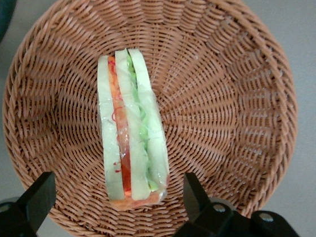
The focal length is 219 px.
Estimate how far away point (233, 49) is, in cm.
22.1
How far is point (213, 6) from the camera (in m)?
0.197
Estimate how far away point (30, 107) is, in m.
0.238
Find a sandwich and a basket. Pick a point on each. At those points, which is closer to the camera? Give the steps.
Sandwich: pixel (131, 148), depth ≈ 16.8 cm
Basket: pixel (226, 109), depth ≈ 24.8 cm
Compare the depths: 16.8 < 24.8
Closer to the camera: sandwich
